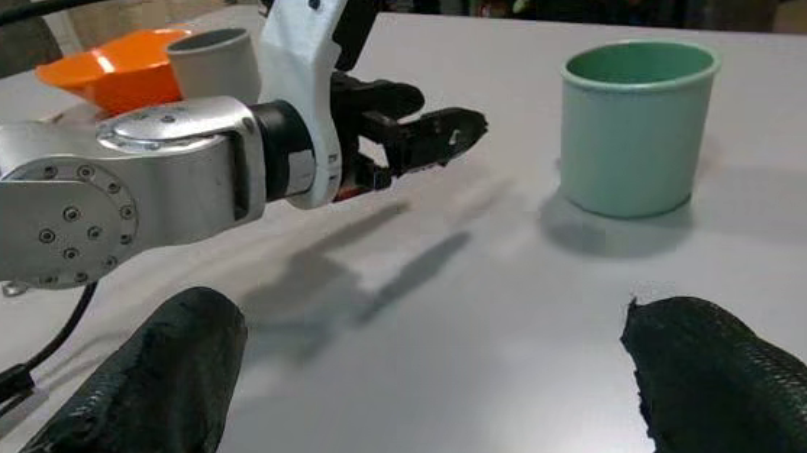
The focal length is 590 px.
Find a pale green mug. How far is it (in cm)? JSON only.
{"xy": [636, 96], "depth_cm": 28.4}
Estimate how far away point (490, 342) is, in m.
0.259
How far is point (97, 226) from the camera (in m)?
0.223
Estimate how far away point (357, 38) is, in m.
0.260
